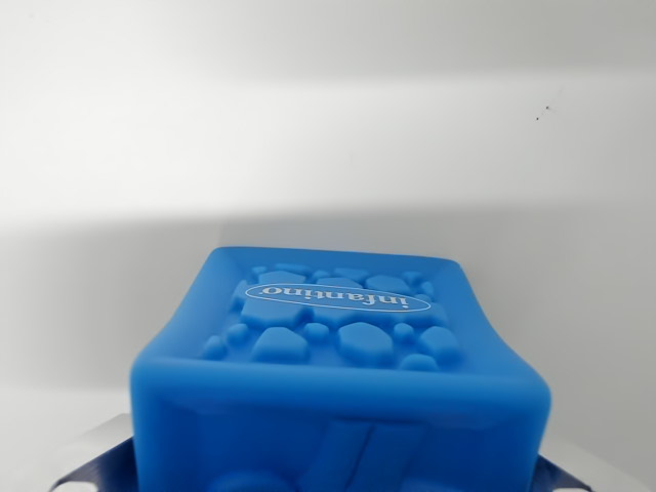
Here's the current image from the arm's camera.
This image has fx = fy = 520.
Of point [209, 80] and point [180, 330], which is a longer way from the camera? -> point [209, 80]
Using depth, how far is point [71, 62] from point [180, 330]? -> 62 mm
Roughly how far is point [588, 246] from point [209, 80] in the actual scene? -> 88 mm
